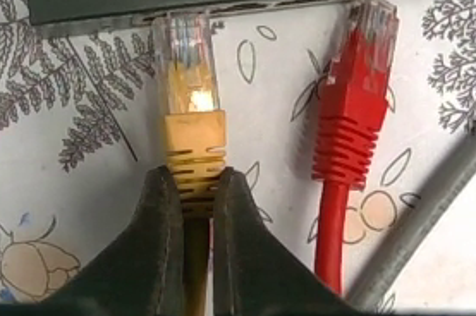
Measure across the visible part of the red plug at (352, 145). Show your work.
Real size ~ 1.3 cm
Opposite edges: (317, 141), (373, 148)
Apparent size = sqrt((373 - 317)**2 + (148 - 141)**2) = 56 px
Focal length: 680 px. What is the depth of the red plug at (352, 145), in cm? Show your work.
Distance = focal length * real size / apparent size = 680 * 1.3 / 56 = 15.8 cm
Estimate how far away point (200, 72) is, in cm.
14.0
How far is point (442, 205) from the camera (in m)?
0.16
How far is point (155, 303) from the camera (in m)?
0.08
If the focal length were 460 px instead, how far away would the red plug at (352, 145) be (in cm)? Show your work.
Distance = focal length * real size / apparent size = 460 * 1.3 / 56 = 10.7 cm
